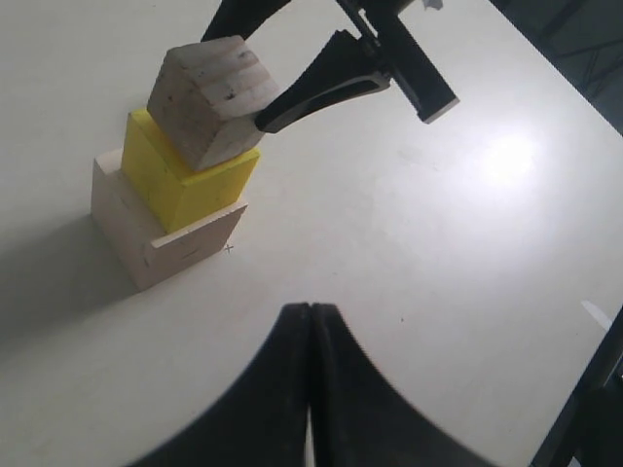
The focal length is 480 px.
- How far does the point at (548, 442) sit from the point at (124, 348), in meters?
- 0.385 m
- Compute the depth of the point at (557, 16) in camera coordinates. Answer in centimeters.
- 209.7 cm
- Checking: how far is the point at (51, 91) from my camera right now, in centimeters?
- 42.8 cm
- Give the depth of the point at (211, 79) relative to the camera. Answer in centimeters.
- 25.3 cm
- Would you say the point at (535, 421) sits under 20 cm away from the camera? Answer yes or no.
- No
